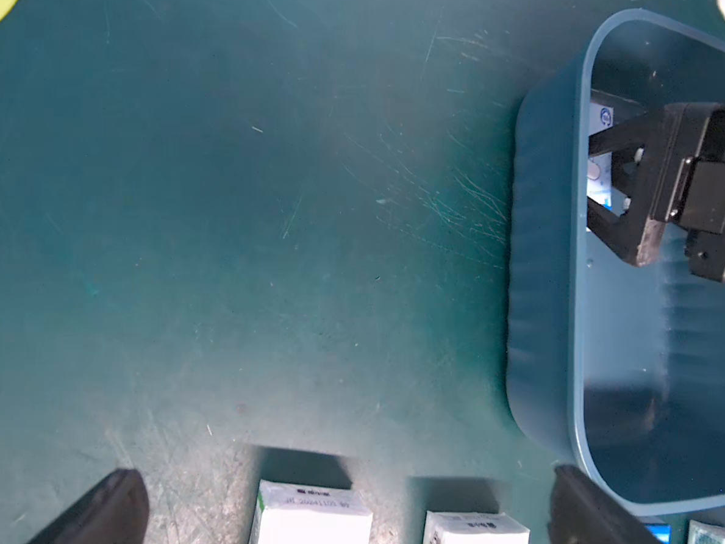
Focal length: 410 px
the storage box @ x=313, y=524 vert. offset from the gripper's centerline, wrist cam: Down by 0.102 m.
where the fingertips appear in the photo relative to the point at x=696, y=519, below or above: Above.
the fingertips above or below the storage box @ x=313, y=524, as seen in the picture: Above.
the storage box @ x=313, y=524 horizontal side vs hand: Left.
